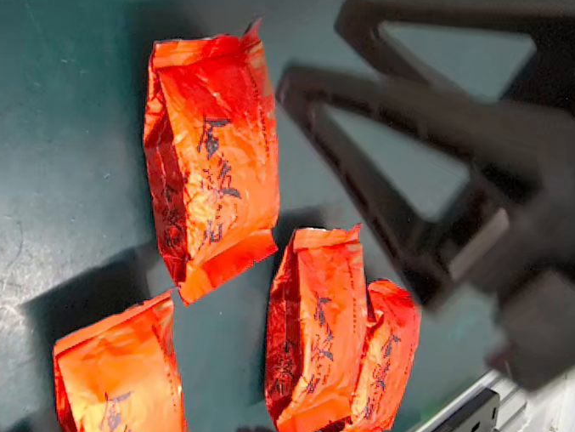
depth to the red sachet at <212, 167> - 20.2cm.
pixel <203, 133> distance from lens - 19.8cm.
which nearer pixel <212, 217> vs pixel <553, 348> - Pixel <553, 348>.
camera proximity pixel <37, 36> vs pixel <226, 224> - Pixel <37, 36>.
